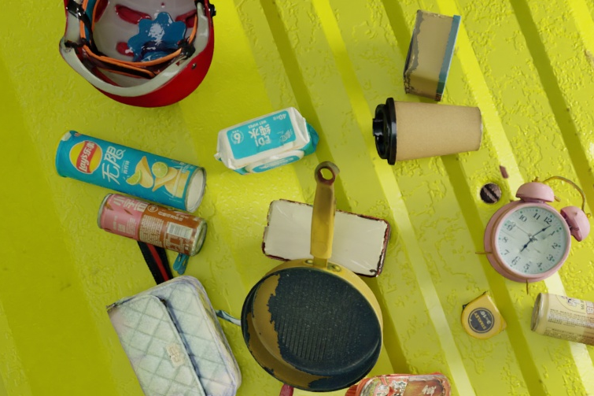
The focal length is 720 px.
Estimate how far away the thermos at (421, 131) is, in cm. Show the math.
Edge pixels: (372, 131), (482, 131)
True size across the line of sight ≈ 15.2 cm
Size in the image = 482 − 372 = 110 px
Distance from the camera = focal length × true size / size in the image = 720 × 15.2 / 110 = 99.5 cm
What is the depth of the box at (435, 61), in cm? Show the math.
Edge pixels: (439, 14), (420, 96)
True size across the line of sight ≈ 11.1 cm
Size in the image = √((439 − 420)² + (96 − 14)²) = 84 px
Distance from the camera = focal length × true size / size in the image = 720 × 11.1 / 84 = 95.1 cm
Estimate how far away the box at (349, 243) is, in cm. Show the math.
Edge pixels: (265, 226), (386, 251)
True size across the line of sight ≈ 17.1 cm
Size in the image = √((386 − 265)² + (251 − 226)²) = 124 px
Distance from the camera = focal length × true size / size in the image = 720 × 17.1 / 124 = 99.3 cm
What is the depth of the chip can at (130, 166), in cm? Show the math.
Edge pixels: (56, 150), (204, 192)
True size across the line of sight ≈ 22.4 cm
Size in the image = √((204 − 56)² + (192 − 150)²) = 154 px
Distance from the camera = focal length × true size / size in the image = 720 × 22.4 / 154 = 104.7 cm
